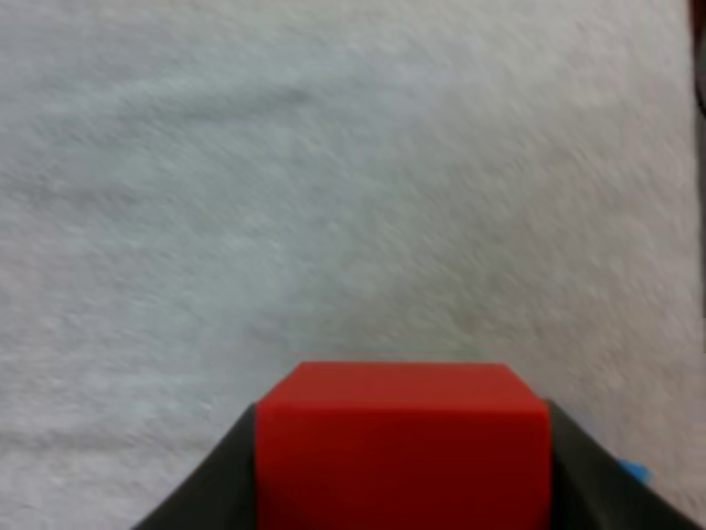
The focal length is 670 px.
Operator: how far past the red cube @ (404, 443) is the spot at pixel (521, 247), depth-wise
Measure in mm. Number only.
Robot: 235
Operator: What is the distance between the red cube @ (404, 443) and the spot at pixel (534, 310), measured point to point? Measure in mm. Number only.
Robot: 245
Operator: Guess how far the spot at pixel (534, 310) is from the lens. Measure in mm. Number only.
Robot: 330
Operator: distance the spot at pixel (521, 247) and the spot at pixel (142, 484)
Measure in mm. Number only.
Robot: 208
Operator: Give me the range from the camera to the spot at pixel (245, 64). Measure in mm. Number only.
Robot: 328
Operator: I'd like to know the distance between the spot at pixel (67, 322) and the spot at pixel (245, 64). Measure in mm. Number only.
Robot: 147
